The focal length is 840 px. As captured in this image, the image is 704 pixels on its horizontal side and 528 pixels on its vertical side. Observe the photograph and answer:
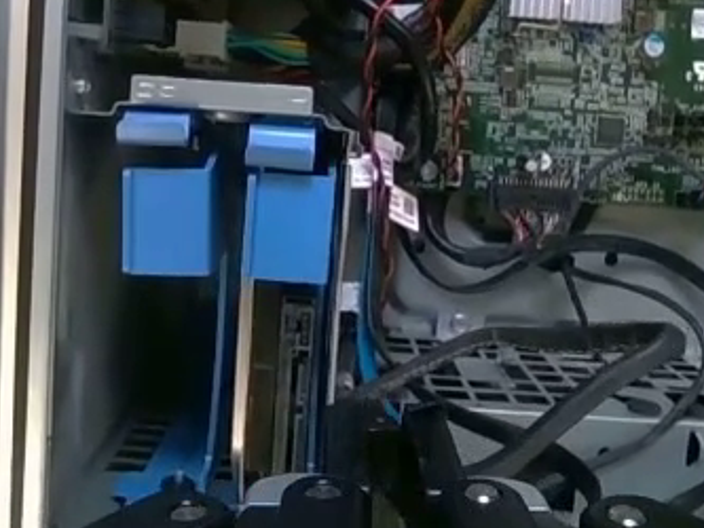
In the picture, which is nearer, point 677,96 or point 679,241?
point 677,96

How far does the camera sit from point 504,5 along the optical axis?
12.87 inches

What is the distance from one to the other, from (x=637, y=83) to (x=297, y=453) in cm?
21.1

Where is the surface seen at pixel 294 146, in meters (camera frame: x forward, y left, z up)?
(0.196, 0.013, 0.028)

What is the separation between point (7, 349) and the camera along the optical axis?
1.179 ft

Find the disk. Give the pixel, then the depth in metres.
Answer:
(282,379), 0.215 metres

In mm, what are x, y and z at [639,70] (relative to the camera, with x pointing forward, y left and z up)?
(334, -115, 78)

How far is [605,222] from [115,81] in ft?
0.727

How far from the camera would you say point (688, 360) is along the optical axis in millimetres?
353

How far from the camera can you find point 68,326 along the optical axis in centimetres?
22.2

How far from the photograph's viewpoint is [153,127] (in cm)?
19.2

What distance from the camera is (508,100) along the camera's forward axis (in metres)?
0.333

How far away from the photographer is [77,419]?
24.1cm

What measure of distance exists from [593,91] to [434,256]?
0.302 ft

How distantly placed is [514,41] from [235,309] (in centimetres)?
16.6

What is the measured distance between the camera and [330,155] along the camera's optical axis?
0.206 meters

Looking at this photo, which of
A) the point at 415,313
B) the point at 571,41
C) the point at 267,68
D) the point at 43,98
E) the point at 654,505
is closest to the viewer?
the point at 654,505

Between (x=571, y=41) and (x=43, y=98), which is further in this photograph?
(x=571, y=41)
